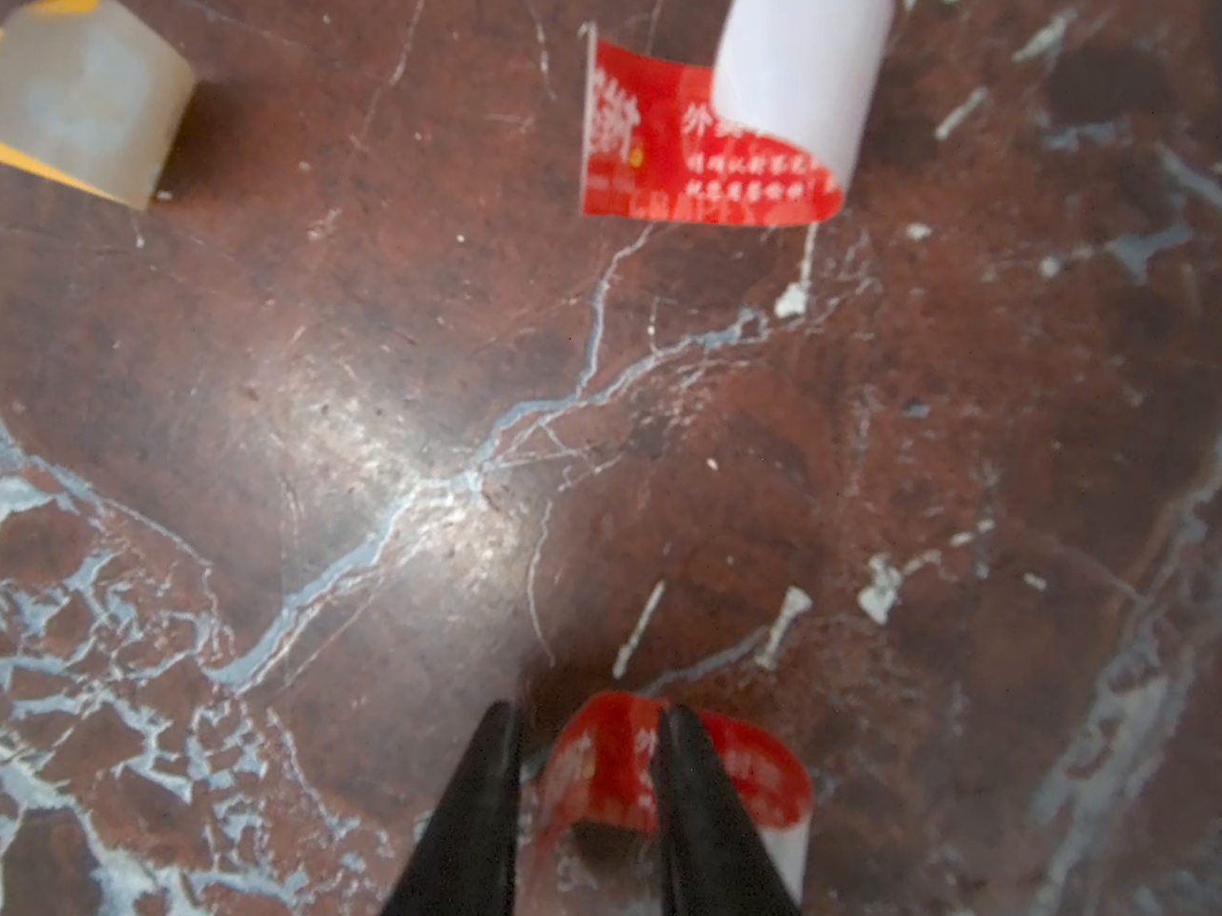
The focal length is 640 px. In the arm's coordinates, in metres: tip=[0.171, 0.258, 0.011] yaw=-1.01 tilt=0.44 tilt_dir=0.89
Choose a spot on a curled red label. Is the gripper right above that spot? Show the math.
Curled red label: pixel (754, 766)
Where the gripper would land: (591, 725)
Gap right in the picture ≈ 0.024 m
Gap up in the picture ≈ -0.003 m
Picture right, in the arm's axes = (cos(yaw), sin(yaw)) = (cos(-1.01), sin(-1.01)) = (0.532, -0.847)
Picture up, in the arm's axes = (-sin(yaw), cos(yaw)) = (0.847, 0.532)
Move = gap right * picture right + gap up * picture up = 0.024 * (0.532, -0.847) + (-0.003) * (0.847, 0.532) = (0.010, -0.022) m
Goal = tip + move = (0.171, 0.258) + (0.010, -0.022) = (0.181, 0.236) m
Length of the move = sqrt(0.010^2 + (-0.022)^2) = 0.024 m
Lined up (within 0.02 m)? 0.024 >= 0.02, so no
